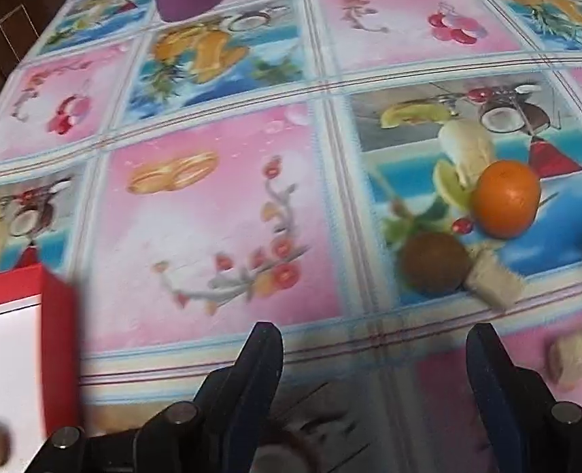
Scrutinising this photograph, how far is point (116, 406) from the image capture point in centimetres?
15.8

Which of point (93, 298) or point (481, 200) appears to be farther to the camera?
point (93, 298)

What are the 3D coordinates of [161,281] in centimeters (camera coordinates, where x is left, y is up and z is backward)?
(6.0, -2.1, -18.6)

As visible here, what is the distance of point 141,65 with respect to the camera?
0.296m

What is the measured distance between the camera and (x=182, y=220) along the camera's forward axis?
203 millimetres

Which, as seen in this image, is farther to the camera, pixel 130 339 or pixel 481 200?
pixel 130 339

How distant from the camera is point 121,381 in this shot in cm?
16.4

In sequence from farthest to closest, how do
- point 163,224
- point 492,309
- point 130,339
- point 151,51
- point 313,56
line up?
point 151,51, point 313,56, point 163,224, point 130,339, point 492,309

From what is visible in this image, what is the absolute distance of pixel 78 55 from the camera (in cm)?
33.1

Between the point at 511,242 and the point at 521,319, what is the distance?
1.39 inches

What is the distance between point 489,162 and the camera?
18.5cm

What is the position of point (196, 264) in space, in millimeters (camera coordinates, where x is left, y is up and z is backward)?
(43, -12, -188)

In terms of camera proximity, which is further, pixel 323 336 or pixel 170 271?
pixel 170 271

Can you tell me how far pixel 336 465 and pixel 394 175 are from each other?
0.425 ft

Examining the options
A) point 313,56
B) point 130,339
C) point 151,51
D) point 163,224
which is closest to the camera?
point 130,339

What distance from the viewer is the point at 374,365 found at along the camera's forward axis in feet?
0.485

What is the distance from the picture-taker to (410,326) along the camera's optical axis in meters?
0.152

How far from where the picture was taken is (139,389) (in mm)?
161

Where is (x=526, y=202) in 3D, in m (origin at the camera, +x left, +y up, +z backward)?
(-0.089, 0.013, -0.142)

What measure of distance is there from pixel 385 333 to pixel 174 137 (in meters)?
0.163

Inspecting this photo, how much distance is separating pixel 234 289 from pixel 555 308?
5.23 inches

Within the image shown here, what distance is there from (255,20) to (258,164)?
15.8 cm
